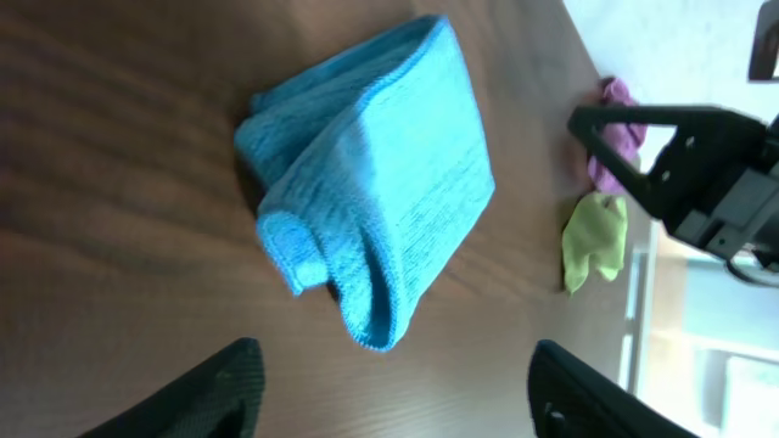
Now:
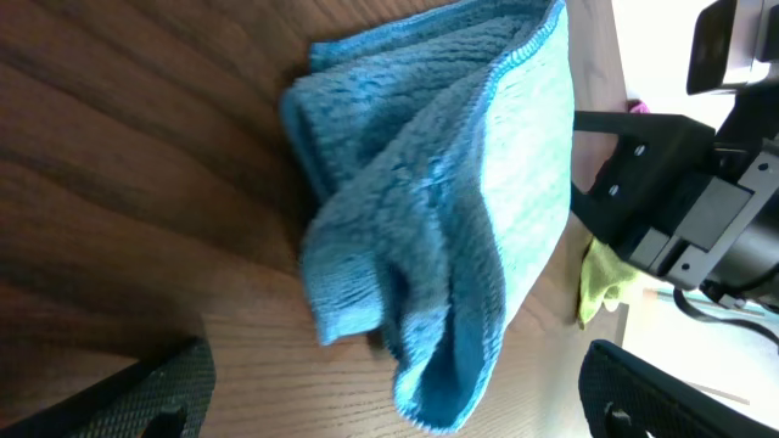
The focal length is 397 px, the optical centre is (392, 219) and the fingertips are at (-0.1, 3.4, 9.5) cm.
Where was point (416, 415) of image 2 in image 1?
[368, 341]
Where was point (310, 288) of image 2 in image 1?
[269, 251]
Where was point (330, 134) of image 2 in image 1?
[265, 154]
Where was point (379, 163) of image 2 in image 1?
[295, 169]
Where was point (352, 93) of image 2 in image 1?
[277, 126]
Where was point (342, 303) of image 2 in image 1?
[295, 260]
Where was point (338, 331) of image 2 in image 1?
[301, 282]
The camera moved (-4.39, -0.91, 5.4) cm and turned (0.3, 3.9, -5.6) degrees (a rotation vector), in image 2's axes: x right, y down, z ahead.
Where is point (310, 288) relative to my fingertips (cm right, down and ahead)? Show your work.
Match in image 1: (269, 251)
Lens distortion: small
Corrected for the turn = (269, 251) rotated by (-0.3, -3.9, 5.6) degrees = (236, 240)
Shift in x = 236 - 310 = -74 px
Pixels from centre = 236 - 392 = -156 px
Depth = (focal length * move right - pixels from centre * move ahead) / shift = (397 * (-4.39) - (-156) * 5.4) / (-74) = (-1742.83 - (-842.4)) / (-74) = -900.43 / (-74) = 12.2 cm
Right of the camera = (x - centre x) * depth / focal length = (310 - 392) * 12.2 / 397 = -2.5 cm
Down from the camera = (y - centre y) * depth / focal length = (288 - 219) * 12.2 / 397 = 2.1 cm
From the fingertips = (right, down, depth) - fingertips = (-2.5, 2.1, 12.2) - (-0.1, 3.4, 9.5) = (-2.4, -1.3, 2.7) cm
Between the fingers? no
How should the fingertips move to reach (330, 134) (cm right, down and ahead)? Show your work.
Match in image 1: (265, 154)
Lens distortion: small
Corrected for the turn = (265, 154) rotated by (-0.3, -3.9, 5.6) degrees = (242, 141)
Shift in x = 242 - 330 = -88 px
Pixels from centre = 242 - 392 = -150 px
Depth = (focal length * move right - pixels from centre * move ahead) / shift = (397 * (-4.39) - (-150) * 5.4) / (-88) = (-1742.83 - (-810)) / (-88) = -932.83 / (-88) = 10.6 cm
Right of the camera = (x - centre x) * depth / focal length = (330 - 392) * 10.6 / 397 = -1.7 cm
Down from the camera = (y - centre y) * depth / focal length = (134 - 219) * 10.6 / 397 = -2.3 cm
From the fingertips = (right, down, depth) - fingertips = (-1.7, -2.3, 10.6) - (-0.1, 3.4, 9.5) = (-1.6, -5.7, 1.1) cm
Between the fingers? no
